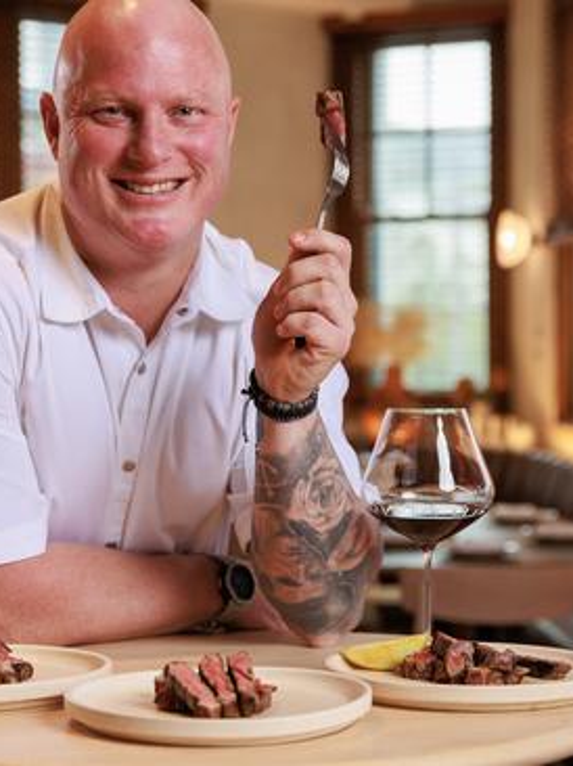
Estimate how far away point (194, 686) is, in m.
1.400
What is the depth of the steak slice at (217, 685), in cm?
142.1
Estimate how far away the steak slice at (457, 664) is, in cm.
154.0
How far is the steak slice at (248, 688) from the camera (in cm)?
142.0
